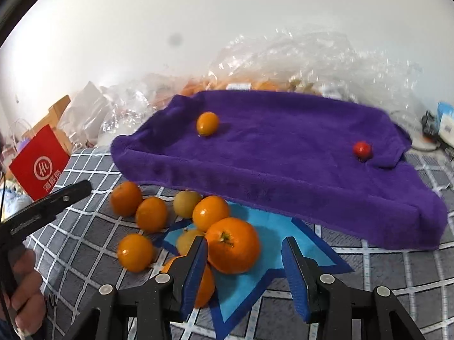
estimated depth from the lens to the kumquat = 10 inches
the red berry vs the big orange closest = The big orange
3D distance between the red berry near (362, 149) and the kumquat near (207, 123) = 8 inches
